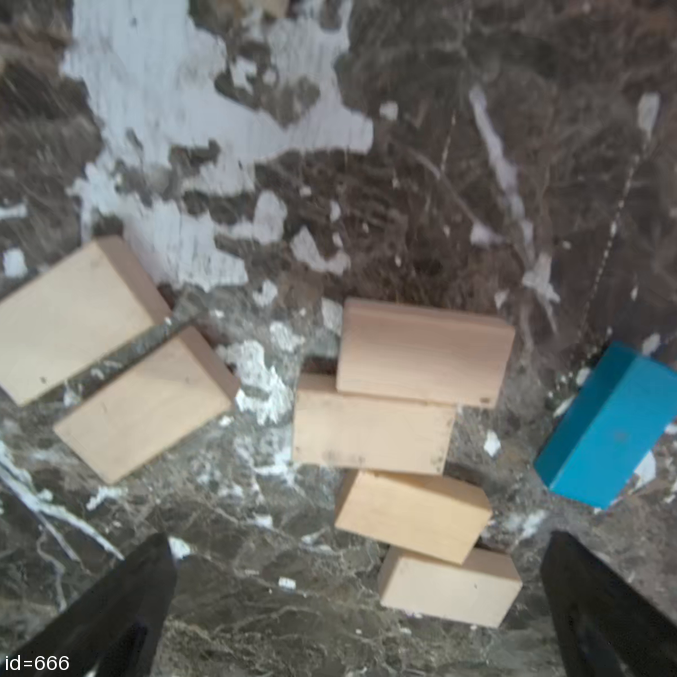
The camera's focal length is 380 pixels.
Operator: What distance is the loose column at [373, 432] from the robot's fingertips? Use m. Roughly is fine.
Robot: 0.05 m.
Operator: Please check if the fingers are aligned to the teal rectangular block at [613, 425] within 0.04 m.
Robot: No.
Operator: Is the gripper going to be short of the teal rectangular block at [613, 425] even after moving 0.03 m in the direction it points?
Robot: Yes.
